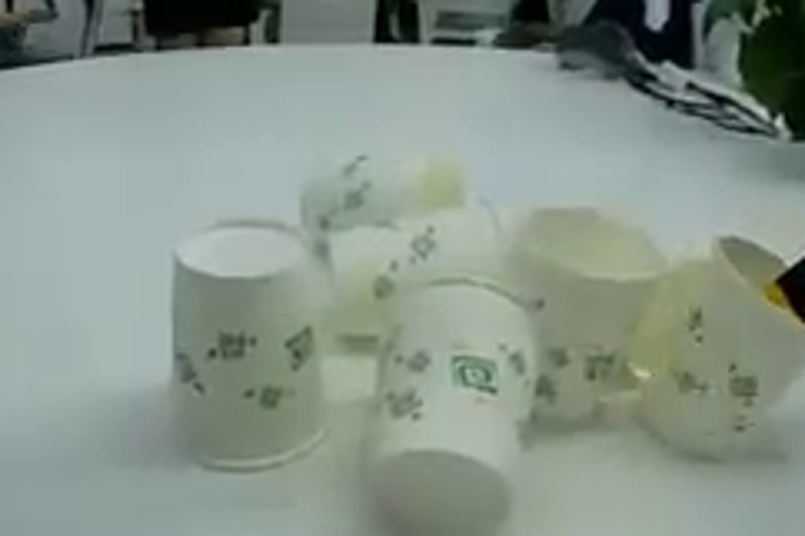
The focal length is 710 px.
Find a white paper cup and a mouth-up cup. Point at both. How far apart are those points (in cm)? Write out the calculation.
White paper cup: at (593, 314), depth ~ 28.9 cm
Mouth-up cup: at (364, 191), depth ~ 40.1 cm
Offset in the image plane ~ 13.4 cm
Depth offset = 40.1 - 28.9 = 11.2 cm
Distance = sqrt(offset in the image plane**2 + depth offset**2) = sqrt(13.4**2 + 11.2**2) = 17.5 cm
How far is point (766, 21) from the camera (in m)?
0.713
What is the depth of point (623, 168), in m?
0.679
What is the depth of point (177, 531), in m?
0.251
